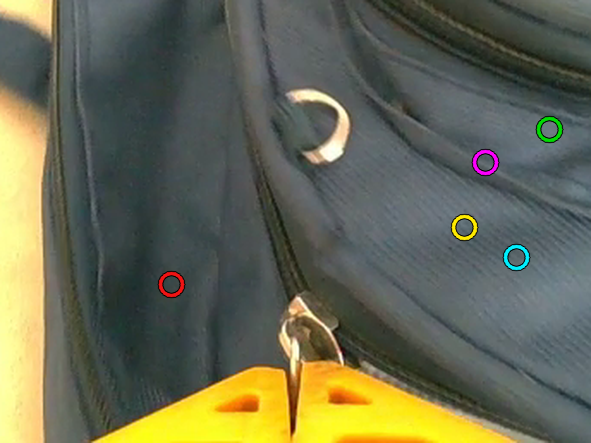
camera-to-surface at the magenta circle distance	9.7 centimetres
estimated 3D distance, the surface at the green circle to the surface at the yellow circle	2.1 centimetres
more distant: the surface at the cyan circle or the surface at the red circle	the surface at the red circle
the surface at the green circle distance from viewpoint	10.1 centimetres
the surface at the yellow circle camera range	9.7 centimetres
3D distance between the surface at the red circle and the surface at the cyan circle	10.6 centimetres
